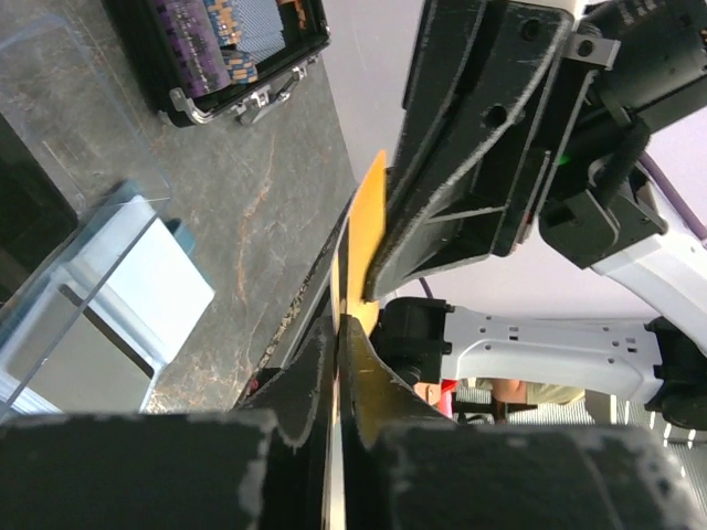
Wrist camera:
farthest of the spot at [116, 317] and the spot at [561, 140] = spot at [116, 317]
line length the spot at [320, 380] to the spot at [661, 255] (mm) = 312
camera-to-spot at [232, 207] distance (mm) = 412
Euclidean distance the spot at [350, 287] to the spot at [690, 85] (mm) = 211
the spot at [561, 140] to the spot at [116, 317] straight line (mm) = 251
